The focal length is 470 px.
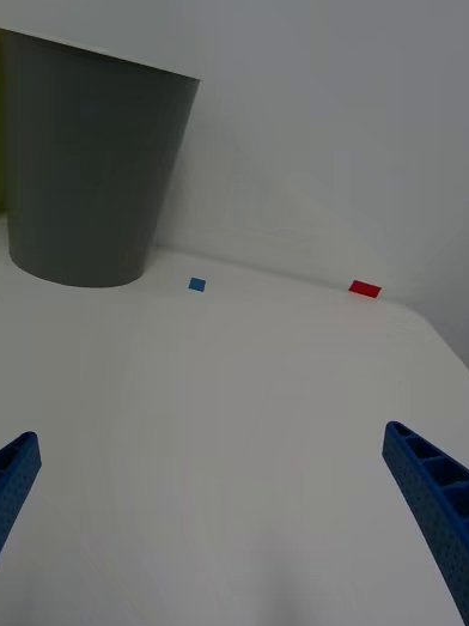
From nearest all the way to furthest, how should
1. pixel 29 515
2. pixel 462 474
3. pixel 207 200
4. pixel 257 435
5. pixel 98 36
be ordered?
pixel 462 474 → pixel 29 515 → pixel 257 435 → pixel 98 36 → pixel 207 200

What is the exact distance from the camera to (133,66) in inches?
15.33

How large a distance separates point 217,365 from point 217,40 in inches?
15.64

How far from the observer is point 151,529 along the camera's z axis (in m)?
0.256

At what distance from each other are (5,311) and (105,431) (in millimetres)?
174

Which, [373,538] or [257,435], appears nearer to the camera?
[373,538]

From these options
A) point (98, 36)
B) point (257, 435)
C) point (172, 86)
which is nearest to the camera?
point (257, 435)

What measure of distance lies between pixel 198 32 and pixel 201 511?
1.740 ft

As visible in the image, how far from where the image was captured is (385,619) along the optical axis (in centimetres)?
24.7

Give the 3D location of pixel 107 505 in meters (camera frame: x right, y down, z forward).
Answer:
(-0.072, 0.108, 0.261)

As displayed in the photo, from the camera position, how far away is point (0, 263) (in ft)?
1.628

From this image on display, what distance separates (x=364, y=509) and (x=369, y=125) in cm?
48.1

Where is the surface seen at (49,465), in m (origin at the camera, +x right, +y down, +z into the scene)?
(-0.110, 0.091, 0.275)

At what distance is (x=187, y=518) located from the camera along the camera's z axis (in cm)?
26.9

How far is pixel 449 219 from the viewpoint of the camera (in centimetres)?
67.1

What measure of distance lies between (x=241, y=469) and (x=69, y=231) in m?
0.291

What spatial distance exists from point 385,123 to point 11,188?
0.459 metres

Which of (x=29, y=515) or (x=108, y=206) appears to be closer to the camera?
(x=29, y=515)

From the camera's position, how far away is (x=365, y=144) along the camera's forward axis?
0.619m

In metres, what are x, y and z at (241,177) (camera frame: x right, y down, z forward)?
(0.008, -0.184, 0.638)

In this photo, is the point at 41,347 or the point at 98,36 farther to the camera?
the point at 98,36

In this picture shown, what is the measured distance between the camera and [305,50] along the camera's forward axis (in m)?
0.565

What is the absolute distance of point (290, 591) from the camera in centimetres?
24.6
